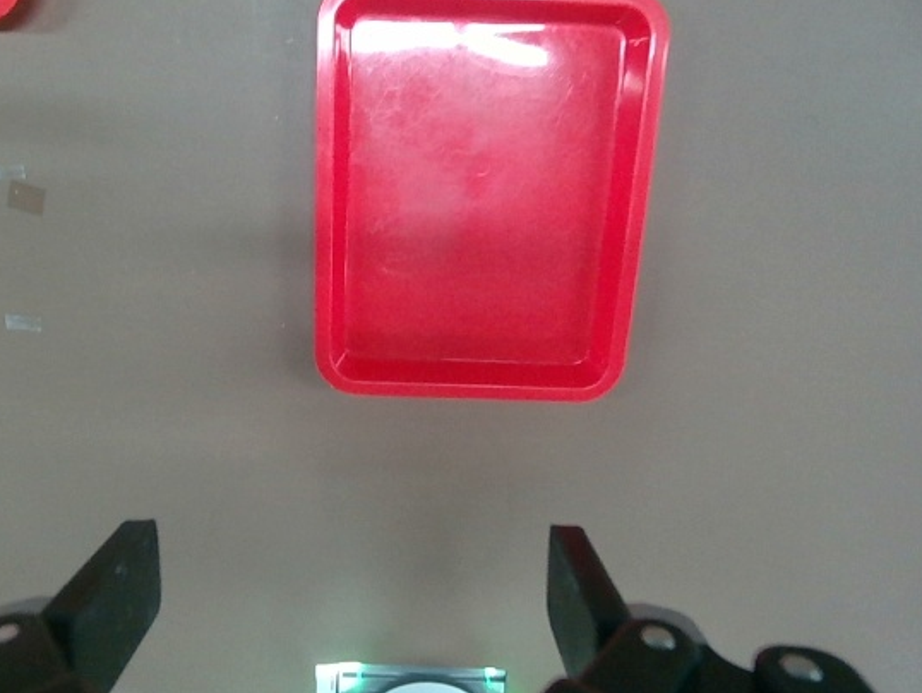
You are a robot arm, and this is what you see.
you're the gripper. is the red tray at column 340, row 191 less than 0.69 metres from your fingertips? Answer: Yes
